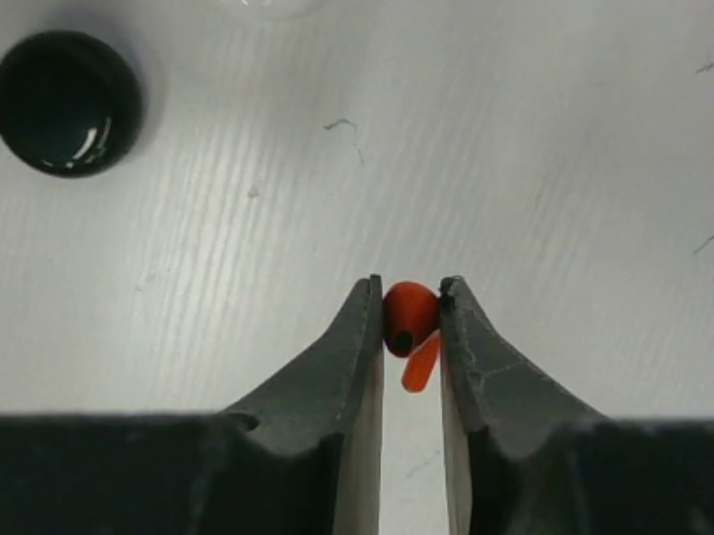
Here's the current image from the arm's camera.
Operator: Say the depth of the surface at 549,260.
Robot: It's about 9.3 inches away.
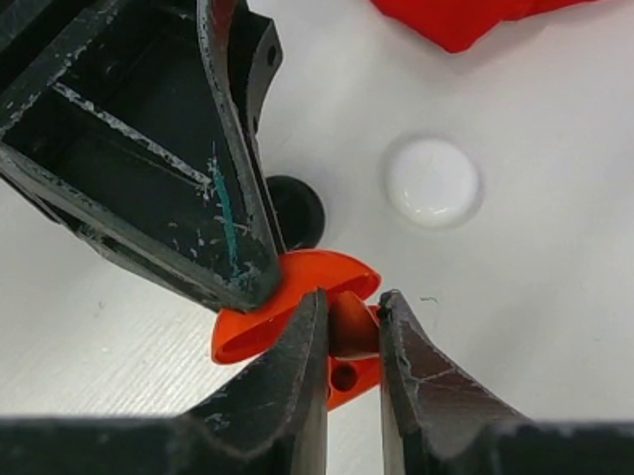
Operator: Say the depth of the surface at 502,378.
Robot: It's about 12.5 inches away.
